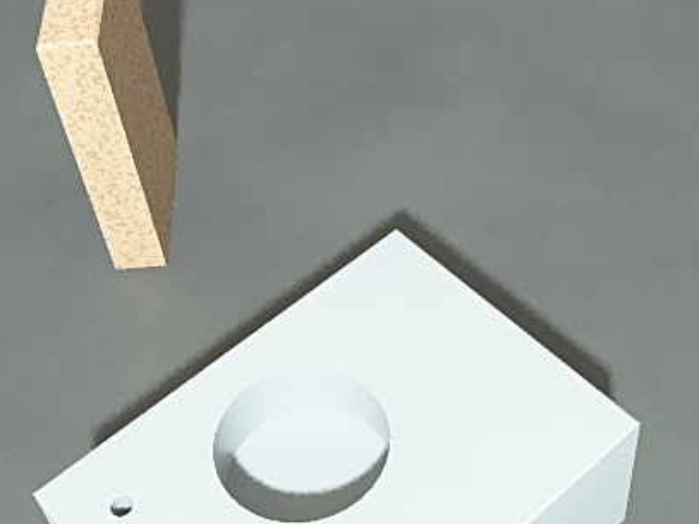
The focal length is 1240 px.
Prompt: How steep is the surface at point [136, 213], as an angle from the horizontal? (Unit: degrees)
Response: 90°

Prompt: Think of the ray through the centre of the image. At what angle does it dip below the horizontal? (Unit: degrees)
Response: 50°

